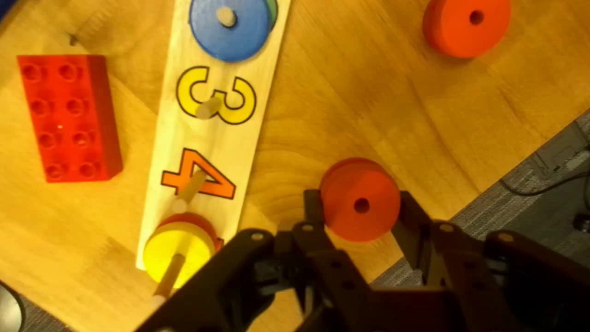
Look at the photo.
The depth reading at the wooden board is 18 cm.
